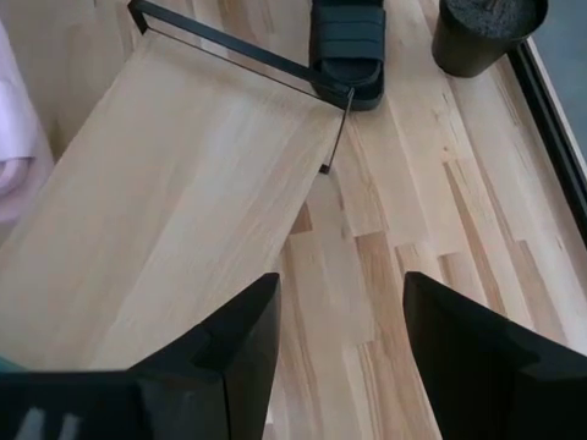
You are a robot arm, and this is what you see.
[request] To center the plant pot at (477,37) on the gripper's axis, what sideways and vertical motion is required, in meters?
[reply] Right by 0.18 meters, up by 0.09 meters.
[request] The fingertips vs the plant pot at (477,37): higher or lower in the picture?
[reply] Lower.
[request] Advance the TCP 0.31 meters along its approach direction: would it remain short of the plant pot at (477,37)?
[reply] Yes.
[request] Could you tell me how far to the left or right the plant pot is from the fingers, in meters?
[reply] Right by 0.18 meters.
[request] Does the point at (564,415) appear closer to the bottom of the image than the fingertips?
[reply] Yes.
